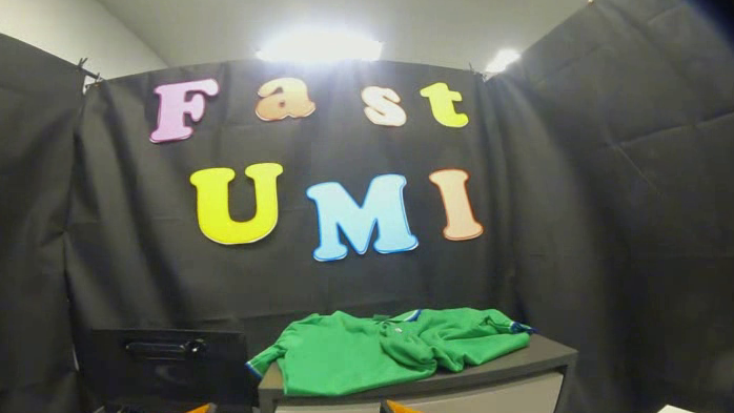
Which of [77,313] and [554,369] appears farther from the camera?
[77,313]

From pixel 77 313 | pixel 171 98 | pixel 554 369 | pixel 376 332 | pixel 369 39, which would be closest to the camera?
pixel 554 369

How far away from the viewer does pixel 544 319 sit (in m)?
1.093

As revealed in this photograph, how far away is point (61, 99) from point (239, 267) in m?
1.014

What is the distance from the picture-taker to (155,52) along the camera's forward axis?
2260 millimetres

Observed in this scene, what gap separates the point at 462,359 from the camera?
1.107 ft

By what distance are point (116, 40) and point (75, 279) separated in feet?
6.759

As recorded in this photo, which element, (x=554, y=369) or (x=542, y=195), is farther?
(x=542, y=195)

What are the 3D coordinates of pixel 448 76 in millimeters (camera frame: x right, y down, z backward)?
(416, -736, -1544)

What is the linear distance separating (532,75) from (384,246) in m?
1.122

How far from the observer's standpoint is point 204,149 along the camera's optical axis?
3.803ft

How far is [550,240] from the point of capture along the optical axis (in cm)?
116.6

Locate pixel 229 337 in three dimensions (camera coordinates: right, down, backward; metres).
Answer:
(-0.243, 0.267, -0.539)

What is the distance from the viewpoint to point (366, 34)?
252.2 centimetres

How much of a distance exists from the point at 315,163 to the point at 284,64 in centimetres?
57.1

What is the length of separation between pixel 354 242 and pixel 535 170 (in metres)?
0.804

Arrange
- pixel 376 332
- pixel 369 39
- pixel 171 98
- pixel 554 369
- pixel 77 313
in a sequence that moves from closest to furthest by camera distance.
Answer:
pixel 554 369 → pixel 376 332 → pixel 77 313 → pixel 171 98 → pixel 369 39

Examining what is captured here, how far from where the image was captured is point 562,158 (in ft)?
3.873

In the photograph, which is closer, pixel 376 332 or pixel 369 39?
pixel 376 332

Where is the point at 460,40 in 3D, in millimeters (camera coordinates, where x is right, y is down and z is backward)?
(869, -1685, -2606)

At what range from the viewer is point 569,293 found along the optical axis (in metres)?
1.047

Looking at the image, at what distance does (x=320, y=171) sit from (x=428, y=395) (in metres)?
1.025

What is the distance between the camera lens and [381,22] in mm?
2403
